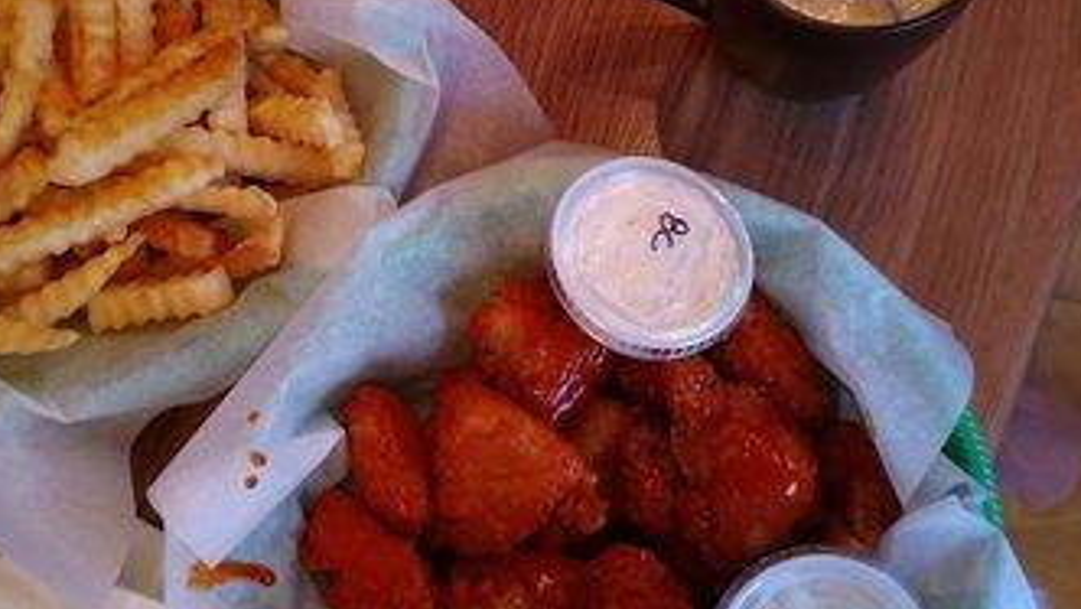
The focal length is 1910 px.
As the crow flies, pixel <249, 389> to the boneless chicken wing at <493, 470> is 0.078 meters.
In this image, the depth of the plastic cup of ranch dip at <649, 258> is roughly 0.587 meters.
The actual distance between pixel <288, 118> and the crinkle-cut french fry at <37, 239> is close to 0.085 meters.
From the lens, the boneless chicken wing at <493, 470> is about 0.583 meters away.
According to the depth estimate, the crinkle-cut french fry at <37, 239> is 0.575 meters from the camera.
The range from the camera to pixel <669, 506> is 0.607 meters.
